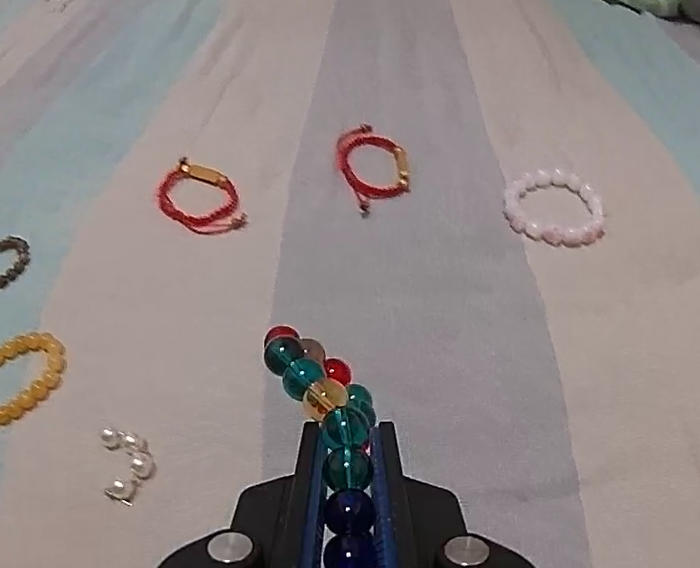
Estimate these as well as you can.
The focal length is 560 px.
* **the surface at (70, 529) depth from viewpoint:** 23 cm
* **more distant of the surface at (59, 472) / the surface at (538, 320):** the surface at (538, 320)
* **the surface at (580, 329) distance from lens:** 29 cm
